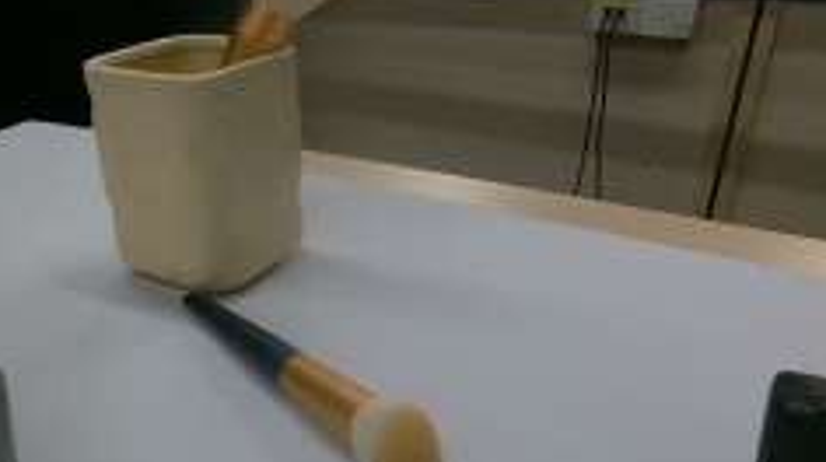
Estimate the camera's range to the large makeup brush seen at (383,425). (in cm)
25.0 centimeters
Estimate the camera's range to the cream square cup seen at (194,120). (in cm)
32.7 centimeters
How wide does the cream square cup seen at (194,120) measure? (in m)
0.095 meters
